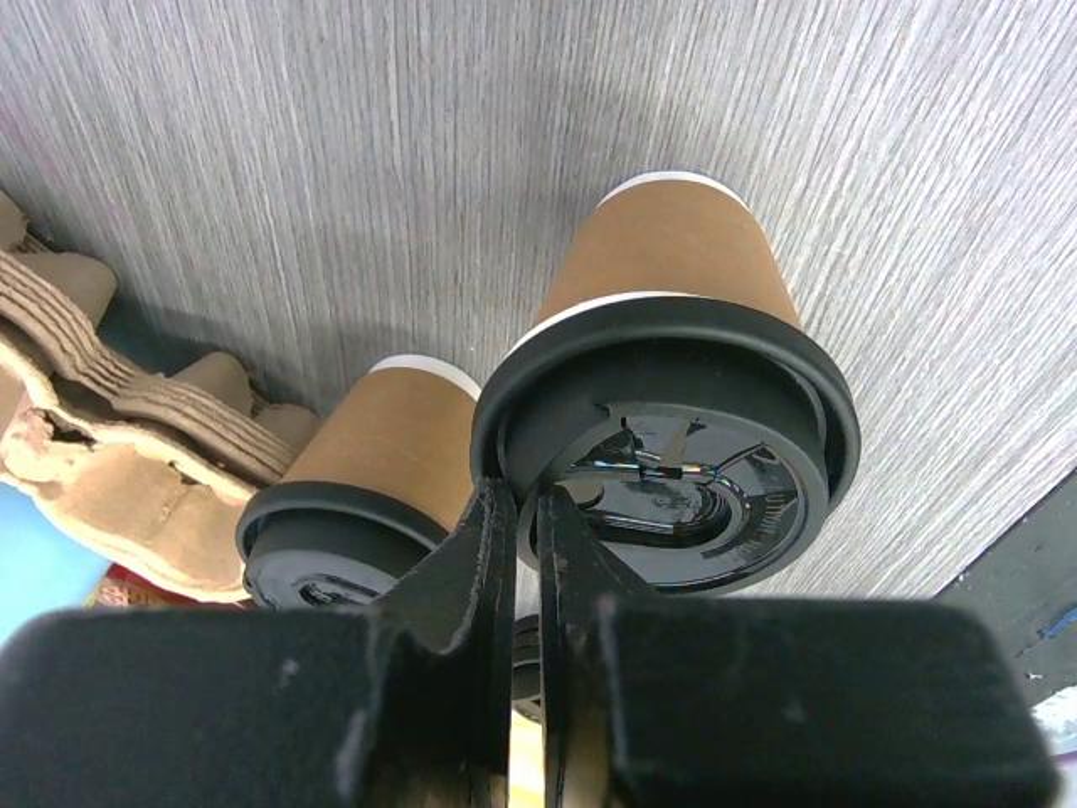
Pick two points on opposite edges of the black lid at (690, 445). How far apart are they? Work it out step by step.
Actual size ~ 8.4 cm
Edges: (473, 445), (857, 445)
Size in the image = 857 - 473 = 384 px
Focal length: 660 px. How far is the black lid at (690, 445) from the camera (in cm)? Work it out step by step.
Depth = focal length * actual size / size in the image = 660 * 8.4 / 384 = 14.4 cm
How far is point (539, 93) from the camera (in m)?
0.202
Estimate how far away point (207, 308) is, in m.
0.289
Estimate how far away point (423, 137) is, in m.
0.217
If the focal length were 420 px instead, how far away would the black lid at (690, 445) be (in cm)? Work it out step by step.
Depth = focal length * actual size / size in the image = 420 * 8.4 / 384 = 9.2 cm
